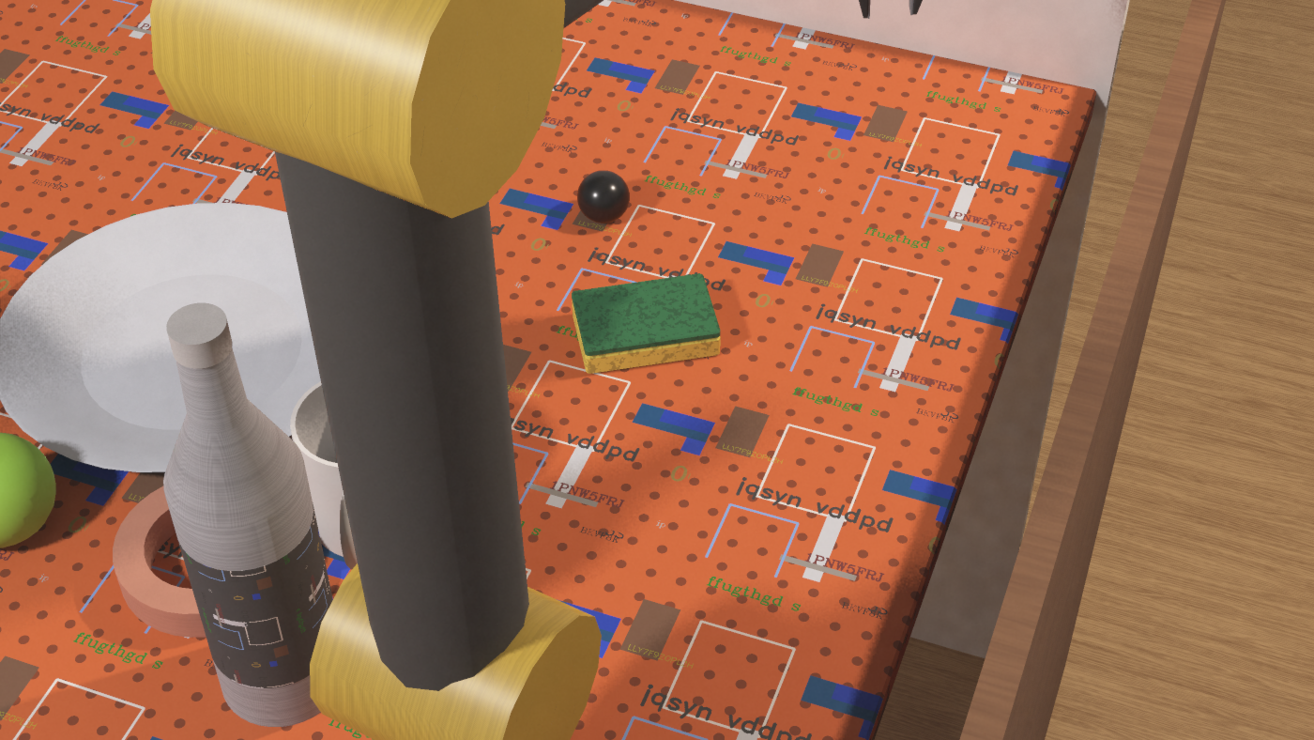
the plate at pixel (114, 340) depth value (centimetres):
139
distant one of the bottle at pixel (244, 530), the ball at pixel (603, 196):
ball
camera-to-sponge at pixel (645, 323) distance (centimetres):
137
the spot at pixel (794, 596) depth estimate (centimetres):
123
